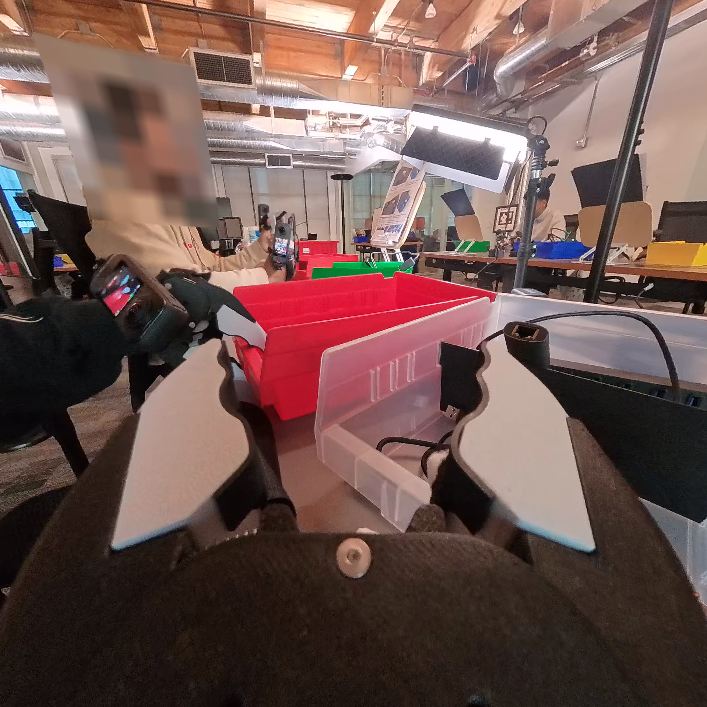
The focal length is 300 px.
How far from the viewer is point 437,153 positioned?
0.68 meters

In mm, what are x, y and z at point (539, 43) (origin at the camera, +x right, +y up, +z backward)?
(1893, 3152, -3017)

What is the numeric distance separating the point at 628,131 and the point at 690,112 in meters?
3.79

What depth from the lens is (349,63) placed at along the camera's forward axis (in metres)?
4.02

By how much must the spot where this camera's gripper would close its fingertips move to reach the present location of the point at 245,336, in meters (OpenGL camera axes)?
(-0.123, 0.011, -0.196)

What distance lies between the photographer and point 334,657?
1.57 inches

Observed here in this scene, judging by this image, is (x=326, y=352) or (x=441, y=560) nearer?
(x=441, y=560)

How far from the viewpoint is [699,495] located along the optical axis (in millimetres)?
183

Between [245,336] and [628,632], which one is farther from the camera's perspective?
[245,336]

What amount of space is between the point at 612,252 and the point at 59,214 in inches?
94.05

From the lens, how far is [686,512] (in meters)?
0.19

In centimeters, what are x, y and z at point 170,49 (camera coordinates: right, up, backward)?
(-233.0, 387.8, -378.0)

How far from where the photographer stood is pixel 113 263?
0.25 meters

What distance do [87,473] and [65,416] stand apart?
0.75 meters

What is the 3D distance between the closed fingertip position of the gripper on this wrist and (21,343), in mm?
334

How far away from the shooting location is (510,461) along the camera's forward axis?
7.1 centimetres

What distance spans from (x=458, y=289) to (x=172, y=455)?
418 mm

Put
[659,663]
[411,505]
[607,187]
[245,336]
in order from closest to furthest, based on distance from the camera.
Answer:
[659,663]
[411,505]
[245,336]
[607,187]

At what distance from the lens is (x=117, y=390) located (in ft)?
6.34

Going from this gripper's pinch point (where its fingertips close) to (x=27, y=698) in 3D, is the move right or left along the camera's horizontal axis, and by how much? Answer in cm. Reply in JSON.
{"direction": "left", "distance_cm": 4.3}

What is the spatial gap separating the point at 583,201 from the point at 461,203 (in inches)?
43.04

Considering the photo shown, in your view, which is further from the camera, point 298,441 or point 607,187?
point 607,187

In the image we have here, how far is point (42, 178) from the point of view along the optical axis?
495.8 cm

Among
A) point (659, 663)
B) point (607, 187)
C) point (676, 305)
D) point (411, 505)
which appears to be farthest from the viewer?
point (676, 305)

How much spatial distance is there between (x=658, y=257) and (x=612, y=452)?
1.92 metres

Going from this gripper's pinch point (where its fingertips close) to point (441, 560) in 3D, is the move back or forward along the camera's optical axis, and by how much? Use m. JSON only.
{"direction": "back", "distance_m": 0.095}

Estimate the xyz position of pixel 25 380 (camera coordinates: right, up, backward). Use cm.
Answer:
(-31.3, -2.6, -28.3)
